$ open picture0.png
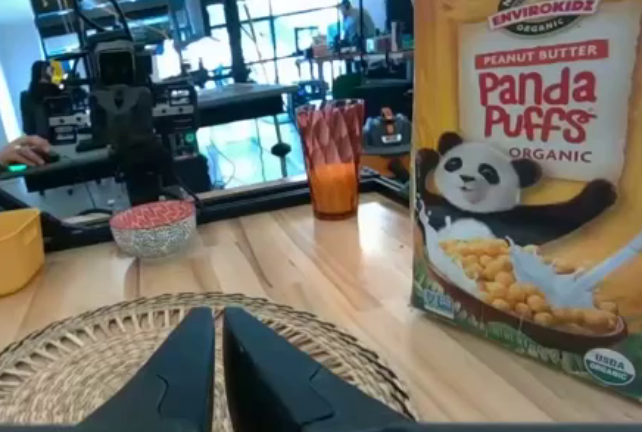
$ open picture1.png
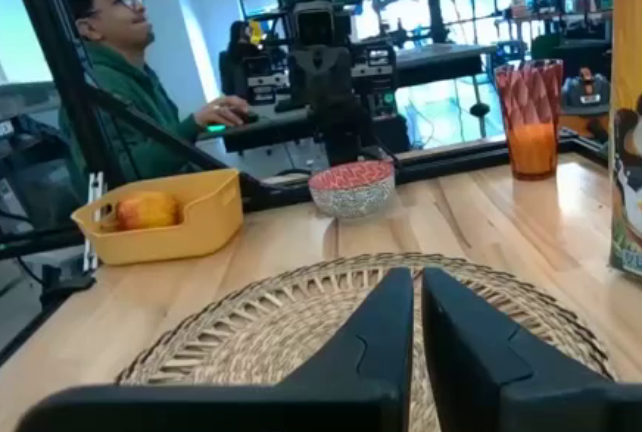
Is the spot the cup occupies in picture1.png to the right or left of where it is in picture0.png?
Right
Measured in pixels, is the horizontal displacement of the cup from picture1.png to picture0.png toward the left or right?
Left
